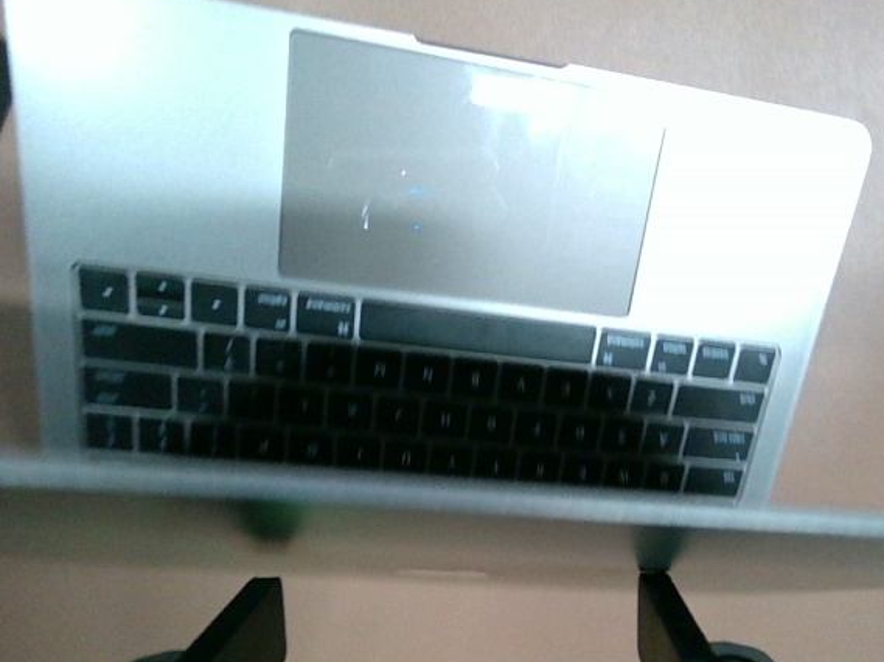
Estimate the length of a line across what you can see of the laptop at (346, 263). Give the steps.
Real size ~ 30.3 cm
Edges: (25, 204), (811, 350)
Size in pixels = sqrt((811 - 25)**2 + (350 - 204)**2) = 799 px
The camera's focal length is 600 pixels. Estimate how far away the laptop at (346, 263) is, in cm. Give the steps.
Distance = focal length * real size / size in pixels = 600 * 30.3 / 799 = 22.8 cm
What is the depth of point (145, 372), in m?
0.224
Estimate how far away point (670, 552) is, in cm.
15.3
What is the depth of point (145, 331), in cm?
21.9
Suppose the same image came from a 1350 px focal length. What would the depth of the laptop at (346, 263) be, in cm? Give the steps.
Distance = focal length * real size / size in pixels = 1350 * 30.3 / 799 = 51.2 cm
